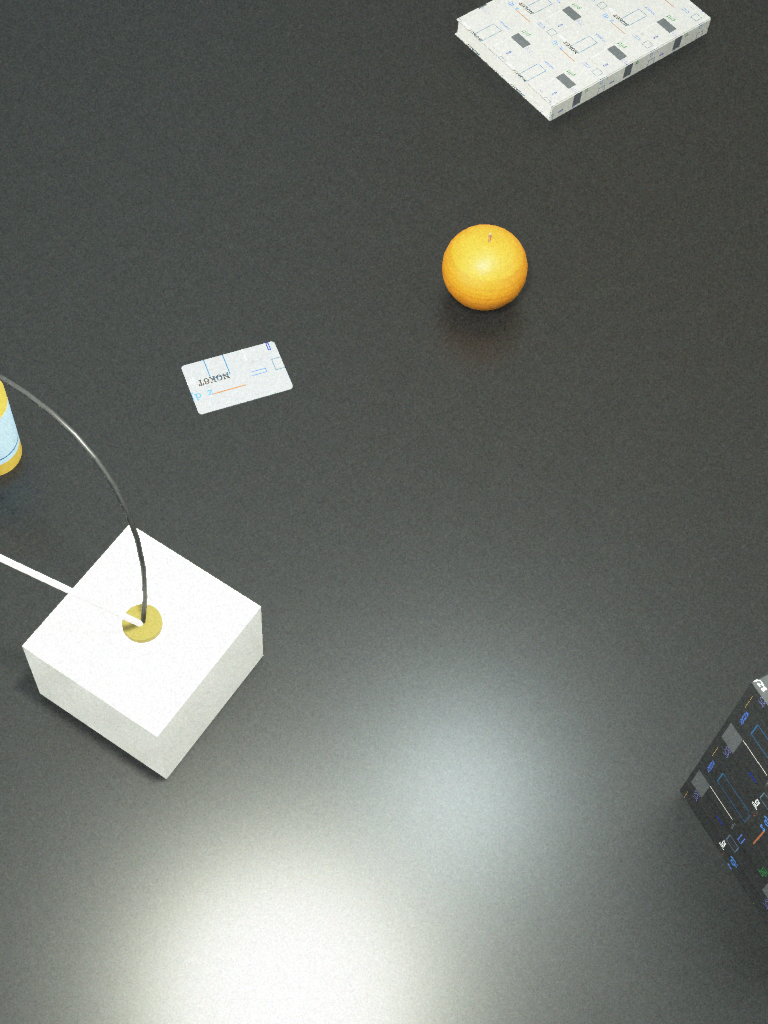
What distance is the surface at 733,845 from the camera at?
1.07 m.
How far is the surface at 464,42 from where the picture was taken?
1.52 m.
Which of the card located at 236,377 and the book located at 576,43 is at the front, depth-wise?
The card.
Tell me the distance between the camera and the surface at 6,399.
1.18 m.
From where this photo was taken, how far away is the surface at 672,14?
1.52 m.
